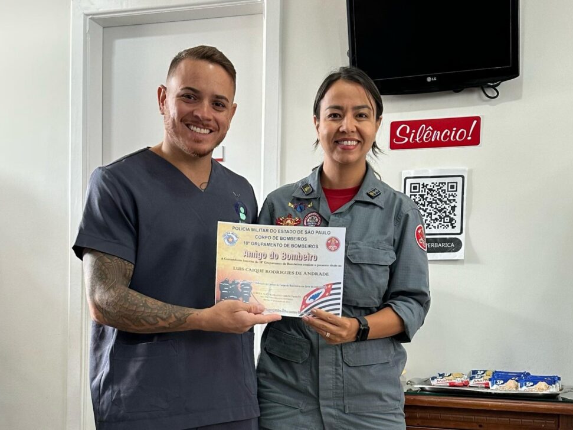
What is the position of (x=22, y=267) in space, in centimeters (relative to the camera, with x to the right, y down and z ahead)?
(-131, 26, 333)

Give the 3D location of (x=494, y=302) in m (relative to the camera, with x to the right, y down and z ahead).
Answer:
(0.80, 0.34, 2.60)

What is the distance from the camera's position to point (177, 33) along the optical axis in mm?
3175

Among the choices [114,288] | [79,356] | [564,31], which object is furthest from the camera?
[79,356]

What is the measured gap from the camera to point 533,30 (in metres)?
2.59

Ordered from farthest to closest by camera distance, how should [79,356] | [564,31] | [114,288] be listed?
[79,356] > [564,31] > [114,288]

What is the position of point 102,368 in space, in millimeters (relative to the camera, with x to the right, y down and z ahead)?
(-413, 345, 1512)

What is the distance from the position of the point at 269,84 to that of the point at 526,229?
1.21 meters

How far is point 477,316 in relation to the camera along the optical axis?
2.62 m

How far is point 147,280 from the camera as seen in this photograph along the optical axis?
150 centimetres

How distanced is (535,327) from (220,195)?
150 cm

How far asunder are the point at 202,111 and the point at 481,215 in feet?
4.74

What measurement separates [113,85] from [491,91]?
178 centimetres

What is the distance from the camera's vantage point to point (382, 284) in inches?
62.8

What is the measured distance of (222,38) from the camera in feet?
10.1

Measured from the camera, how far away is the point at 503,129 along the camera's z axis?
103 inches

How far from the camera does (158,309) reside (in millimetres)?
1436

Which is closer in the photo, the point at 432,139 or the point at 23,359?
the point at 432,139

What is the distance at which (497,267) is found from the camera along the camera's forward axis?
2.60m

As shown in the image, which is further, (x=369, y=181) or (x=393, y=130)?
(x=393, y=130)

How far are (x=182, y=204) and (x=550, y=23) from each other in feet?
5.78

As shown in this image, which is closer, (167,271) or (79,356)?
(167,271)

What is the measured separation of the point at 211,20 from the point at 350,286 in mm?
1932
